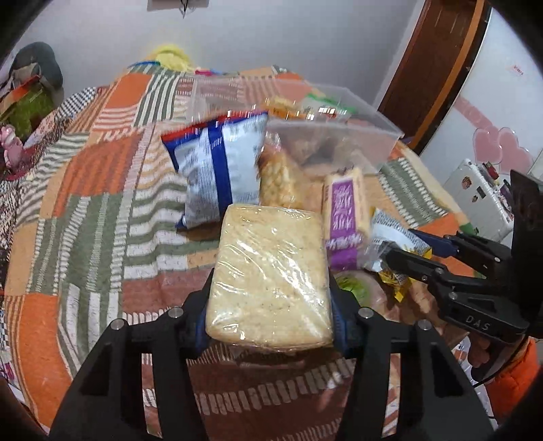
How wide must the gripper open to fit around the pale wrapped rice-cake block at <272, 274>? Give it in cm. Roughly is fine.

Close to 5 centimeters.

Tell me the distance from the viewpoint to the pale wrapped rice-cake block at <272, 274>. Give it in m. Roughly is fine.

Around 0.09 meters.

